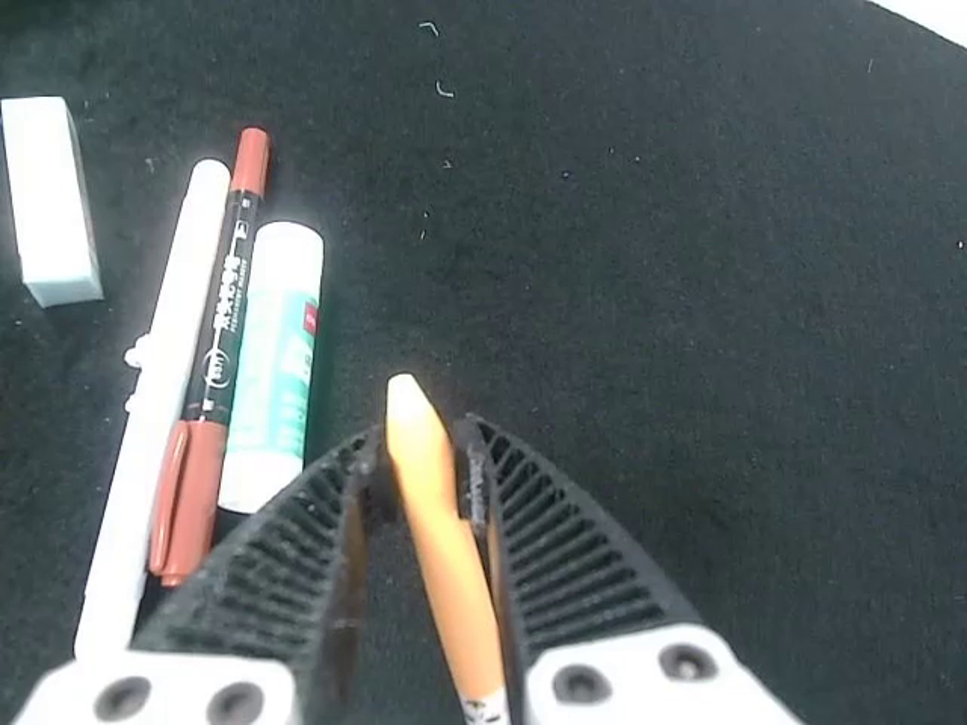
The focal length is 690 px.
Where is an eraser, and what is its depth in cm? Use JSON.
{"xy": [47, 197], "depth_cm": 18.2}
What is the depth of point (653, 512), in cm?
21.2
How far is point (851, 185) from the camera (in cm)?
29.9
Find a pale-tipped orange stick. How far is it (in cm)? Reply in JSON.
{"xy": [444, 558], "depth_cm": 13.0}
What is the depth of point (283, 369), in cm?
17.8
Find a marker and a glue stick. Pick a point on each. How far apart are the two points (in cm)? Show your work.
Marker: at (215, 355), depth ≈ 18.2 cm
Glue stick: at (274, 363), depth ≈ 17.8 cm
Difference across the image ≈ 1.7 cm
Depth difference = 18.2 - 17.8 = 0.4 cm
Distance = √(difference across the image² + depth difference²) = √(1.7² + 0.4²) = 1.7 cm
